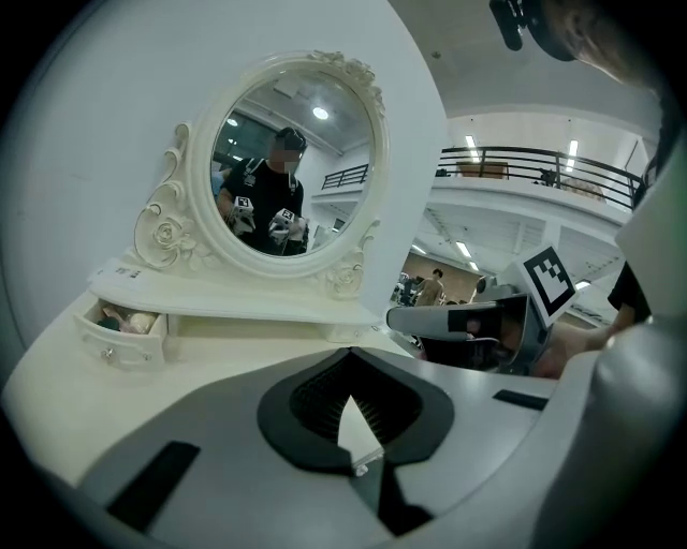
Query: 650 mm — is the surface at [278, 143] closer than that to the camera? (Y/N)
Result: Y.
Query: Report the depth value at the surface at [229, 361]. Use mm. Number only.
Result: 257
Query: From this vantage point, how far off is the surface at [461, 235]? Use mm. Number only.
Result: 3625
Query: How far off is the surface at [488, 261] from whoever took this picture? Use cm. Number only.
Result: 371.4
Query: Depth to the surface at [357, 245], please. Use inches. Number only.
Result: 21.3
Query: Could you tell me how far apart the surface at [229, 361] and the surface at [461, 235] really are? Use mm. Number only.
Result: 4806
